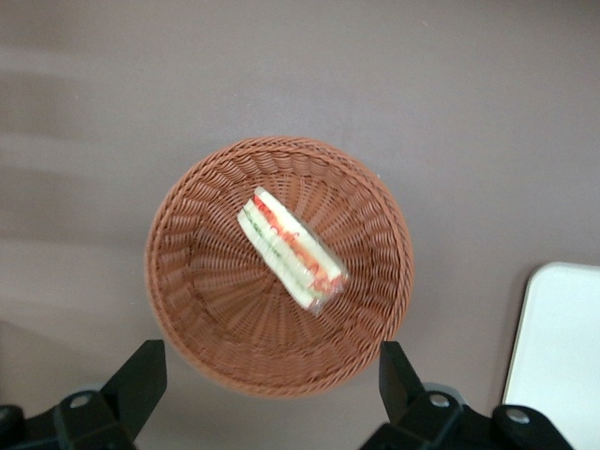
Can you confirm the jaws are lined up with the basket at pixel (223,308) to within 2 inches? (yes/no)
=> no
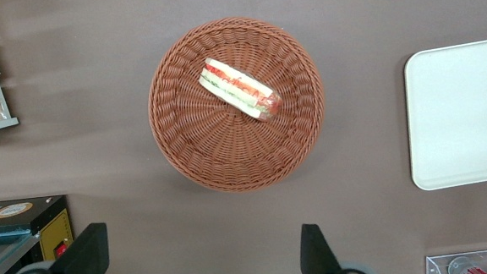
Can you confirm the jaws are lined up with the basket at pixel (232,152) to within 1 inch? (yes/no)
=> no
